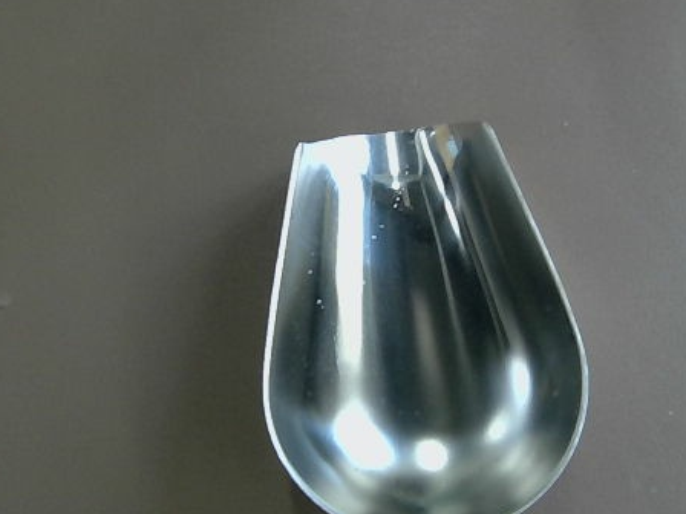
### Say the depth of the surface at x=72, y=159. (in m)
About 0.290 metres

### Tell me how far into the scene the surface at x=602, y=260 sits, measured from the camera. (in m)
About 0.254 metres

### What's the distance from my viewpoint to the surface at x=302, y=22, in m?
About 0.291 metres

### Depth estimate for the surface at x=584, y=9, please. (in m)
About 0.277 metres

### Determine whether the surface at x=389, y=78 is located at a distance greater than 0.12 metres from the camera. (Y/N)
Y

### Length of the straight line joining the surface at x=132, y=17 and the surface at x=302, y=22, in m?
About 0.071 metres

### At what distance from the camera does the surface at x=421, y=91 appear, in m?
About 0.278 metres

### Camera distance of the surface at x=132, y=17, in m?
About 0.301 metres

